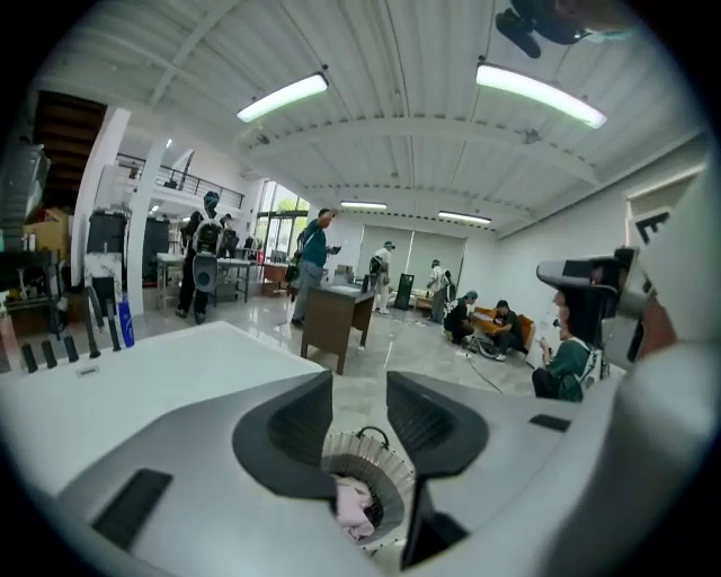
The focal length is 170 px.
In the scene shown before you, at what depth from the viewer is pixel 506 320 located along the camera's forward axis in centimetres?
246.0

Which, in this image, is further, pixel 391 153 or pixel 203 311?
pixel 391 153

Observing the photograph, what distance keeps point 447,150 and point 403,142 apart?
657 millimetres

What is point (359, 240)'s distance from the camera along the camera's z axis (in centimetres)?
543.9

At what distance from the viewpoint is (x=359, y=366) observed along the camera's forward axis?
1743 mm

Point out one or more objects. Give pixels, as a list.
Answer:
- cloth (356, 506)

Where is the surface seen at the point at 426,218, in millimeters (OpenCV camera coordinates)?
(2086, -2180, 4856)

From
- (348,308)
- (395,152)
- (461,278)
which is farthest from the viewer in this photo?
(461,278)

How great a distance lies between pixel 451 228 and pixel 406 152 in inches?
129.02

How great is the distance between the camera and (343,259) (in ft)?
18.54

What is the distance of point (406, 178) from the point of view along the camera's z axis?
119.46 inches

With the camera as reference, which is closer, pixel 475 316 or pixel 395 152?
pixel 395 152

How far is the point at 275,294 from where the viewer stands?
3988 millimetres

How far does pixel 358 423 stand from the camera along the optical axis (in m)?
1.00

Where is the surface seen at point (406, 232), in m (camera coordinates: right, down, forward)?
(1.492, -1.765, 5.149)

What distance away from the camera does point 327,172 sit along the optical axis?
3299 mm

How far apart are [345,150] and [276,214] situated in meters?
3.96

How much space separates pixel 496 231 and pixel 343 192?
472.2 centimetres
